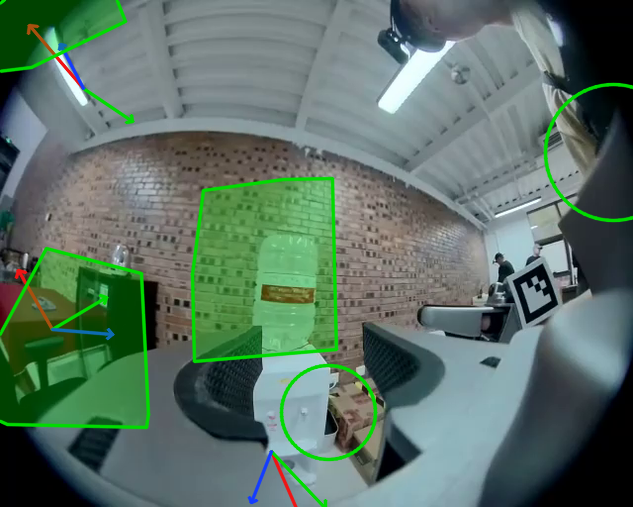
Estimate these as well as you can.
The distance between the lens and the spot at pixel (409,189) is one hundred seventy-three centimetres.
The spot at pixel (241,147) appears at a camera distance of one hundred ten centimetres.
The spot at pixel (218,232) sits ninety-three centimetres from the camera.
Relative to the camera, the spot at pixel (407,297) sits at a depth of one hundred thirty-six centimetres.
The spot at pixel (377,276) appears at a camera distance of one hundred twenty-seven centimetres.
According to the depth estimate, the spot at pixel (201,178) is ninety-four centimetres from the camera.
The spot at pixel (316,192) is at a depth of one hundred twenty-four centimetres.
